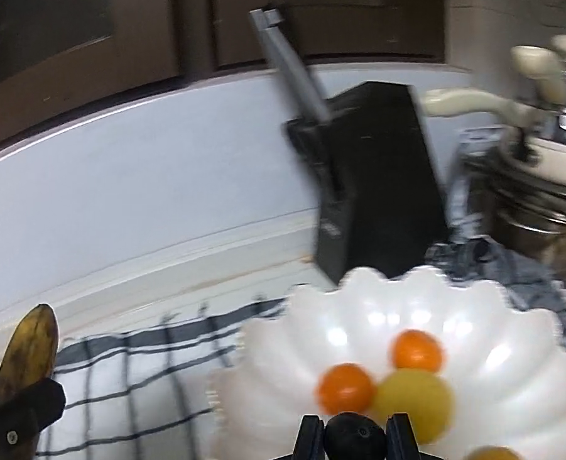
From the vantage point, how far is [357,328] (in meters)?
0.344

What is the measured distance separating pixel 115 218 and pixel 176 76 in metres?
0.186

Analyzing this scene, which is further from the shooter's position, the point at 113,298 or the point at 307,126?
the point at 113,298

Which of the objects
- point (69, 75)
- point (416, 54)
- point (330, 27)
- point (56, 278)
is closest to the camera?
point (69, 75)

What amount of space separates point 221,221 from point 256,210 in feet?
0.157

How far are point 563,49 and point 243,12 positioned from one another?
1.314ft

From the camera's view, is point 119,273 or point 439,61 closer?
point 119,273

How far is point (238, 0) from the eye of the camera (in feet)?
1.482

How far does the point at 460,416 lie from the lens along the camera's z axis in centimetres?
26.1

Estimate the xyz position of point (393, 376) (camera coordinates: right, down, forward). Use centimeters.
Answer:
(7.8, 10.3, 25.2)

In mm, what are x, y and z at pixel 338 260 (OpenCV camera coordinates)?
(64, 35, 443)

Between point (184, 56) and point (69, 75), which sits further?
point (184, 56)

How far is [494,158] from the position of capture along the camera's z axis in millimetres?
463

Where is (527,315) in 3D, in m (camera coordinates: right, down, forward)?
(0.208, 0.065, 0.278)

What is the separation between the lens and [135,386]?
0.354 meters

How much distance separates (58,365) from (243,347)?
265 mm

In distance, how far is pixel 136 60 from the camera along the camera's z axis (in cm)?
40.8

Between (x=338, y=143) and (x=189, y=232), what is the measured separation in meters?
0.227

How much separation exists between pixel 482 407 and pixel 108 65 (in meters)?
0.529

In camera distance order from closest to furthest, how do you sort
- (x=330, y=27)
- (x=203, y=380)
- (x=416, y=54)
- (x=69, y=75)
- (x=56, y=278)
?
(x=203, y=380) < (x=69, y=75) < (x=56, y=278) < (x=330, y=27) < (x=416, y=54)

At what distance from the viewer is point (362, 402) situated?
0.863 ft

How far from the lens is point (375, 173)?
0.394 m

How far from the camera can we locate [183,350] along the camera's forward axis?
393 millimetres
